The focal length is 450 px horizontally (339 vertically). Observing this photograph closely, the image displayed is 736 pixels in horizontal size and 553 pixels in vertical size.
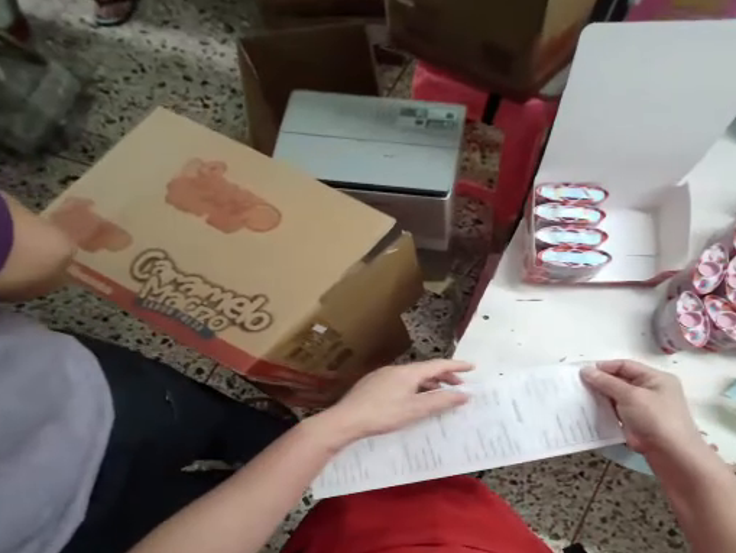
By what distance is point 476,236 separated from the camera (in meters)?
1.309

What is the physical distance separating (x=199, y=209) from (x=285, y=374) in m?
0.296

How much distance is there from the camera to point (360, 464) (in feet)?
1.285

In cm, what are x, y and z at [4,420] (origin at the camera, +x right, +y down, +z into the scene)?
(-23.1, 12.3, 30.6)

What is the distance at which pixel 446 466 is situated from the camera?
0.365 metres

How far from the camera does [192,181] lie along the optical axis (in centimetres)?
66.9

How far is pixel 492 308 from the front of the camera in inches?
23.46

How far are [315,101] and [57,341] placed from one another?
0.736 metres

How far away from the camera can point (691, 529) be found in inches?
10.04

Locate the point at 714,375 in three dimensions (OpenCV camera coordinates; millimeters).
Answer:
(451, 159, 511)

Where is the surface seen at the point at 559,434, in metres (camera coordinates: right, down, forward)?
(0.166, 0.176, 0.347)

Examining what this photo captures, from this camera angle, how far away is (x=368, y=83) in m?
1.302

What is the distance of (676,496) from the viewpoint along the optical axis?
27.6cm

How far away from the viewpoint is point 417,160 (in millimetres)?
881
